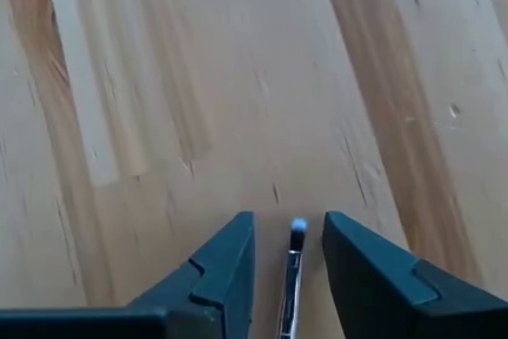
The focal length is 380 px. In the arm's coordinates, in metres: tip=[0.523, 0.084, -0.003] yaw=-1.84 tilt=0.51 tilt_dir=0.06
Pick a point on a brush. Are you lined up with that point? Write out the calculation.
Brush: at (289, 290)
Spot straight below the gripper: (297, 226)
Gap right in the picture: about -0.002 m
Gap up in the picture: about -0.017 m
Picture right, in the arm's axes = (cos(yaw), sin(yaw)) = (cos(-1.84), sin(-1.84)) = (-0.266, -0.964)
Picture up, in the arm's axes = (-sin(yaw), cos(yaw)) = (0.964, -0.266)
Move = gap right * picture right + gap up * picture up = -0.002 * (-0.266, -0.964) + (-0.017) * (0.964, -0.266) = (-0.016, 0.006) m
Goal = tip + move = (0.523, 0.084) + (-0.016, 0.006) = (0.507, 0.090) m
Length of the move = sqrt((-0.016)^2 + 0.006^2) = 0.017 m
Lined up (within 0.02 m)? 0.017 < 0.02, so yes
